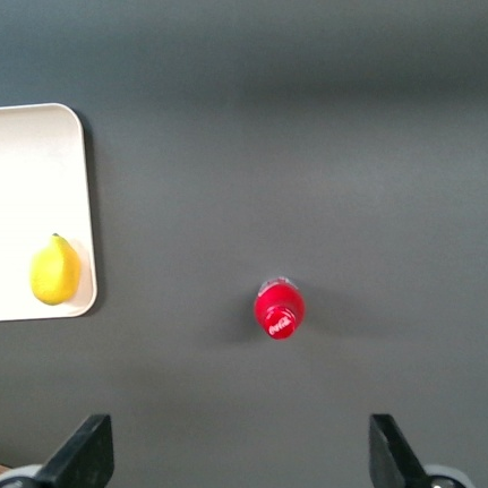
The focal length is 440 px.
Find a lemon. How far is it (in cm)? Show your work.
Pixel: (56, 265)
Edges: (35, 294), (75, 252)
Span in pixels = √((75 − 35)² + (294 − 252)²) = 58 px
Actual span ≈ 6.6 cm
Depth = focal length × actual span ÷ span in pixels = 440 × 6.6 ÷ 58 = 50.1 cm
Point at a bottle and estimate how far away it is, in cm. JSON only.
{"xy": [279, 308], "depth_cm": 42.6}
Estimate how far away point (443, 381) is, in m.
0.561
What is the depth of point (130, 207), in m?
0.551
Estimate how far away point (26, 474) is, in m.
0.108
